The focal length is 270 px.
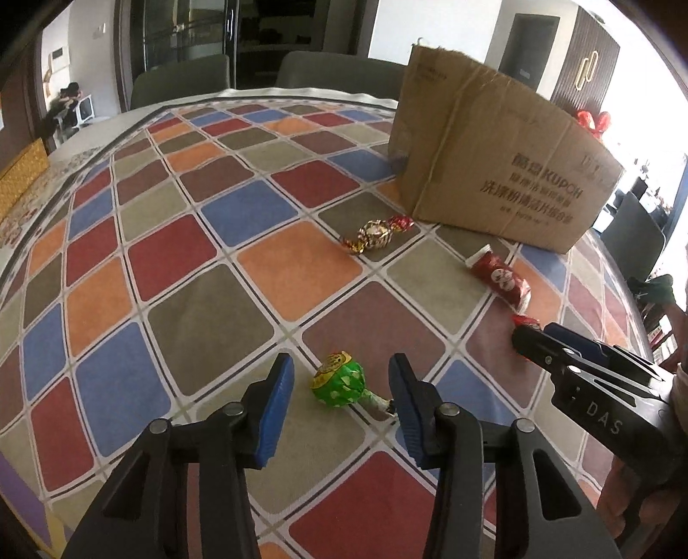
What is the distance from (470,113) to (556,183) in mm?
116

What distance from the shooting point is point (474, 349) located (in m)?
0.159

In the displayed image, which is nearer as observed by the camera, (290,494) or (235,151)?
(290,494)

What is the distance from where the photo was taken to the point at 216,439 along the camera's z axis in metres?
0.061

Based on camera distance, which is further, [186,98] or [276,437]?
[186,98]

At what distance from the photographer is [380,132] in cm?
35.8

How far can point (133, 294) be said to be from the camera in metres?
0.148

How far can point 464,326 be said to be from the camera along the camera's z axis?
0.556 feet

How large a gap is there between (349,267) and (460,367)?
10.2 cm

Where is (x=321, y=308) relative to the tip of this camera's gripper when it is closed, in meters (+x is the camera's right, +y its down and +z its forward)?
(-0.012, -0.025, 0.033)

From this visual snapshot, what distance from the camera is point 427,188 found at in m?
0.195

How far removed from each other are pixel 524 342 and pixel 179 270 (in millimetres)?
239

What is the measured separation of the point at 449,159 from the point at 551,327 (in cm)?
15.0

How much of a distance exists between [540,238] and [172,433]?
33.7cm

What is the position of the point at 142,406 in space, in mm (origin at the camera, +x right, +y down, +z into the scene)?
(-113, 65, 109)

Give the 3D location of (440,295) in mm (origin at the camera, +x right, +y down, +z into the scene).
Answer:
(72, 2, 182)

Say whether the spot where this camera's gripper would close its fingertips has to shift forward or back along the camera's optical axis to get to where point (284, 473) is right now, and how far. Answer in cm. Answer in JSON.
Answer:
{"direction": "back", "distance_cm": 2.5}

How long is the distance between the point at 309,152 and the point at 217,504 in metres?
0.324

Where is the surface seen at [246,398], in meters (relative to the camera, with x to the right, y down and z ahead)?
(-0.034, 0.038, 0.085)

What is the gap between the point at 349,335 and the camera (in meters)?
0.155

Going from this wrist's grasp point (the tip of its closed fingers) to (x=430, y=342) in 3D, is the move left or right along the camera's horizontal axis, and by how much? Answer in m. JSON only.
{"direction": "right", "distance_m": 0.057}

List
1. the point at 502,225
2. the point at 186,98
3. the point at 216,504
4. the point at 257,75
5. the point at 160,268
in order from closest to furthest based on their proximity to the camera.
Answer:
1. the point at 216,504
2. the point at 160,268
3. the point at 502,225
4. the point at 186,98
5. the point at 257,75

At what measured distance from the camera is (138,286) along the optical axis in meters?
0.152

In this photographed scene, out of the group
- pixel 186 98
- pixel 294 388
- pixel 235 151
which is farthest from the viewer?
pixel 186 98

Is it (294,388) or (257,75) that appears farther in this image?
(257,75)

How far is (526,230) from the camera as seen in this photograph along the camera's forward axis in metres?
0.222

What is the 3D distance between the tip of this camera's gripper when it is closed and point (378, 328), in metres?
0.040
